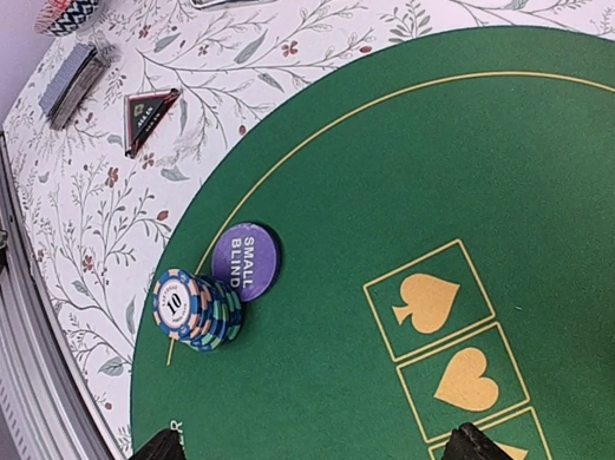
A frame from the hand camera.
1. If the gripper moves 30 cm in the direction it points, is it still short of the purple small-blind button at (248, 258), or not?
No.
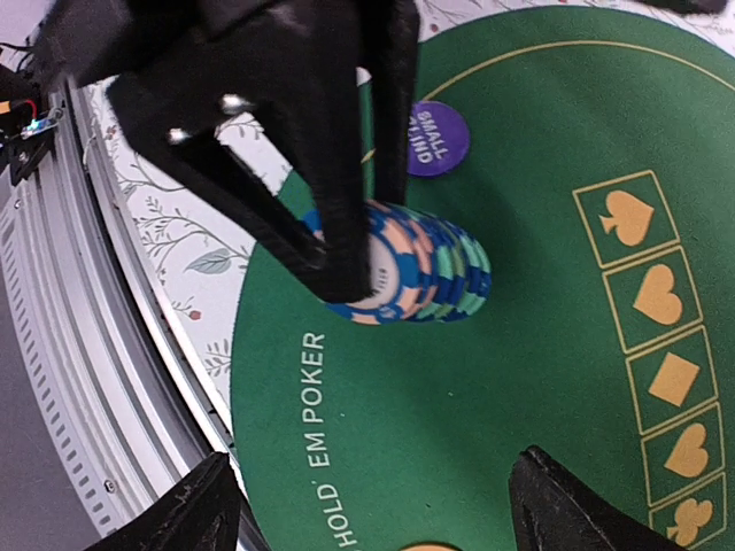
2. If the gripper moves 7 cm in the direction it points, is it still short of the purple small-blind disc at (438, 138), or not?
Yes.
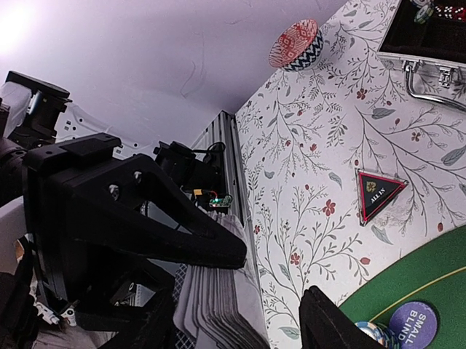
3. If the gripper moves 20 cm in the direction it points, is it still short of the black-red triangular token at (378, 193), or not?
No.
